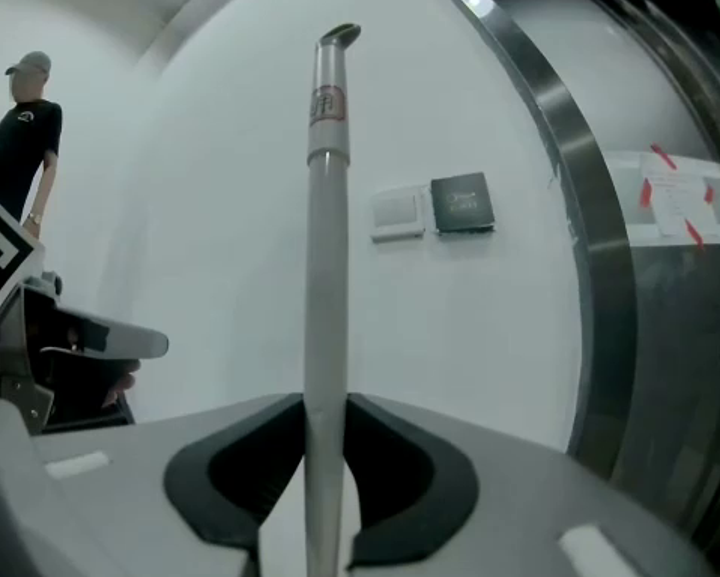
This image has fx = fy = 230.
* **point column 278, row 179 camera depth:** 44.6 cm
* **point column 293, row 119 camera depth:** 44.7 cm
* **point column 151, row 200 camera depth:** 72.7 cm
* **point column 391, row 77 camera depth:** 36.7 cm
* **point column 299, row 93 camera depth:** 45.0 cm
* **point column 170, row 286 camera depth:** 58.5 cm
